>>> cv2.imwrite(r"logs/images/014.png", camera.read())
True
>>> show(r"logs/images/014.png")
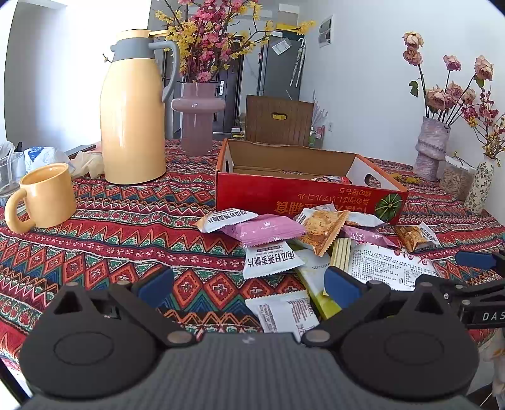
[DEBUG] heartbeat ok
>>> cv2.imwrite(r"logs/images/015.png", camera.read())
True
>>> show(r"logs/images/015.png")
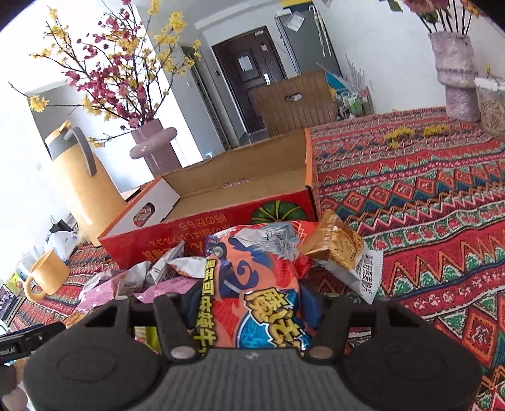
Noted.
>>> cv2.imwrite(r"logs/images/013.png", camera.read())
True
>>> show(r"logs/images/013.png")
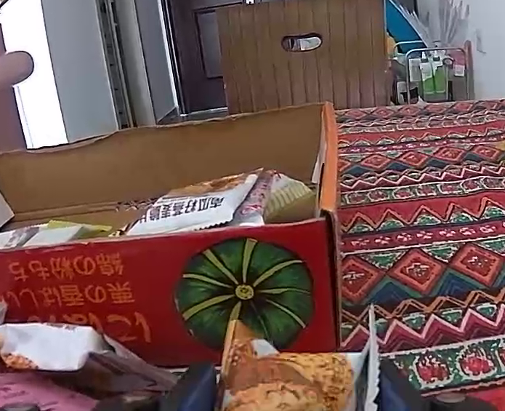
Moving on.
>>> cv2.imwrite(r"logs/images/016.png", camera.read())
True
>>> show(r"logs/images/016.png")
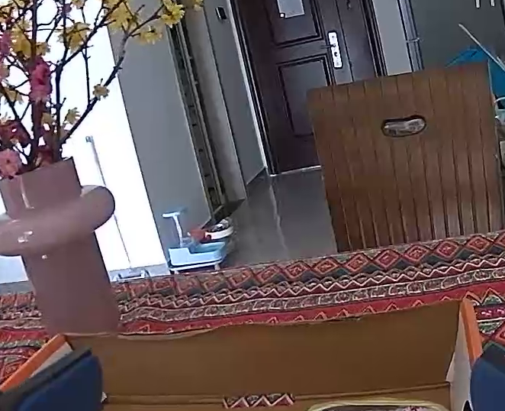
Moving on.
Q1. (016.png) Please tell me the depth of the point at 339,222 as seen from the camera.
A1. The z-distance from the camera to the point at 339,222 is 124 centimetres.

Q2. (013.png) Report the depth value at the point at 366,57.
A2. The range from the camera to the point at 366,57 is 117 centimetres.

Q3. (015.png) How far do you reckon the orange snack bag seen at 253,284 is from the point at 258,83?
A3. As the crow flies, the orange snack bag seen at 253,284 to the point at 258,83 is 489 centimetres.

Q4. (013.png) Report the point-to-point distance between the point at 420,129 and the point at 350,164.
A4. Taking depth into account, the point at 420,129 and the point at 350,164 are 14 centimetres apart.

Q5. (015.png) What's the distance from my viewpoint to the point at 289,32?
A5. From where the picture was taken, the point at 289,32 is about 210 centimetres away.

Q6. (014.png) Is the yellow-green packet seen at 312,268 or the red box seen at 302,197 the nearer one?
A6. Comparing the yellow-green packet seen at 312,268 with the red box seen at 302,197, the nearer to the camera is the yellow-green packet.

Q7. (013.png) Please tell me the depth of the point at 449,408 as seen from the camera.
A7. Along the camera's viewing axis, the point at 449,408 is 9 centimetres out.

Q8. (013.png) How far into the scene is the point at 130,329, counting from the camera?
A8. Along the camera's viewing axis, the point at 130,329 is 23 centimetres out.

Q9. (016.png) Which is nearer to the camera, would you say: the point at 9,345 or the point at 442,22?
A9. Measured from the camera, the closer of the point at 9,345 and the point at 442,22 is the point at 9,345.

